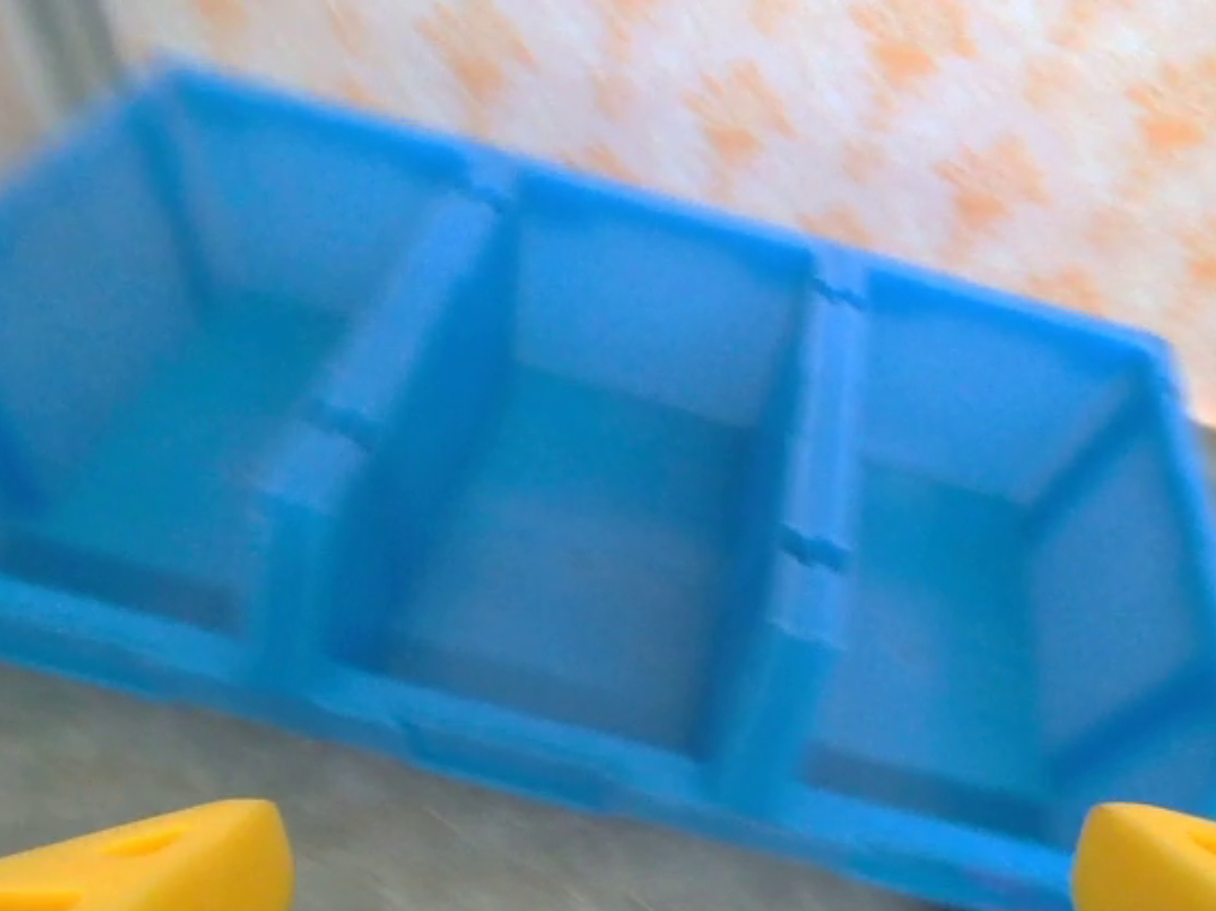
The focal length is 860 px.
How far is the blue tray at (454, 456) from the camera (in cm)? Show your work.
Physical size ≈ 24.6 cm
Edges: (549, 799), (702, 210)
Apparent size = sqrt((702 - 549)^2 + (799 - 210)^2) = 609 px
Depth = focal length * physical size / apparent size = 860 * 24.6 / 609 = 34.7 cm
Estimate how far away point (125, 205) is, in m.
0.349
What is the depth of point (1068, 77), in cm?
42.2
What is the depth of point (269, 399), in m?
0.400
